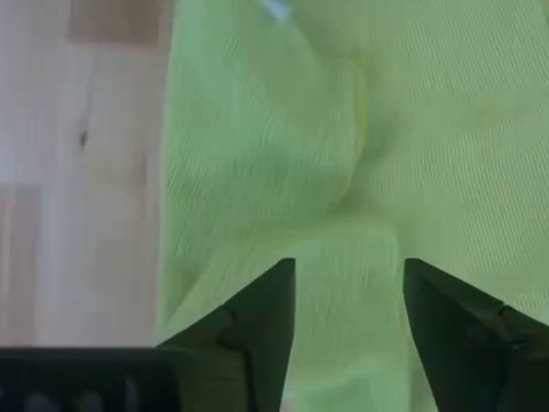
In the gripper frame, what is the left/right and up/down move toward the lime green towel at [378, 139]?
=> 2.1 cm to the right; 2.3 cm up.
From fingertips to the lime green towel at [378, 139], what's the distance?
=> 9.8 cm.
